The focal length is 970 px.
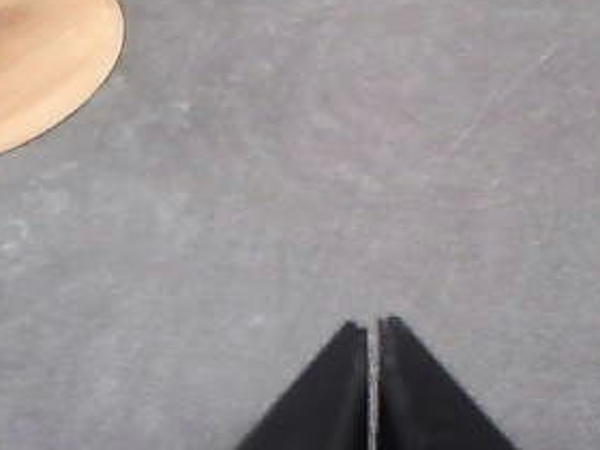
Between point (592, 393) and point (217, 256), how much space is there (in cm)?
15.3

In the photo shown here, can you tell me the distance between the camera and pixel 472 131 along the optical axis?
41.4 centimetres

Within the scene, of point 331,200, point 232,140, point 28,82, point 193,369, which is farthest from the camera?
point 28,82

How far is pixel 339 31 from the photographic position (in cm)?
46.7

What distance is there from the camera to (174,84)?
0.46 metres

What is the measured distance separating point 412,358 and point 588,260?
272 millimetres

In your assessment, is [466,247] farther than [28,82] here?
No

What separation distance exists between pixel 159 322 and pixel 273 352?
47 millimetres

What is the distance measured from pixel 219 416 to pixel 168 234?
0.282ft

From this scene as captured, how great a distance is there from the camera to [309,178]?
1.350ft

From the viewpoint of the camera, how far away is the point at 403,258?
379 mm

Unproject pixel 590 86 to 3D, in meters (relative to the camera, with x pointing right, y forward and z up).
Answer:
(0.129, 0.420, 0.061)

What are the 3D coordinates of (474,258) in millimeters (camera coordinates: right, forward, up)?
(68, 374, -13)

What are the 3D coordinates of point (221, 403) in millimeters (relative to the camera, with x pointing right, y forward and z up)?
(-27, 353, -62)

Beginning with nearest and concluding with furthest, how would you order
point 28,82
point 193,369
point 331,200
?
point 193,369 < point 331,200 < point 28,82

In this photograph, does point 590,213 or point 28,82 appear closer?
point 590,213

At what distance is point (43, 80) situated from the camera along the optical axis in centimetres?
46.2

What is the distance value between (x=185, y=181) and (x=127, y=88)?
0.229 ft

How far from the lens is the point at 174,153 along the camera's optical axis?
0.43m

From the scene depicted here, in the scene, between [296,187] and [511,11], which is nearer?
[296,187]

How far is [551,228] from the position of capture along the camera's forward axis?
0.38 m

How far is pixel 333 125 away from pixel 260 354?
4.55 inches

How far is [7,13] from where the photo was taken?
490 millimetres
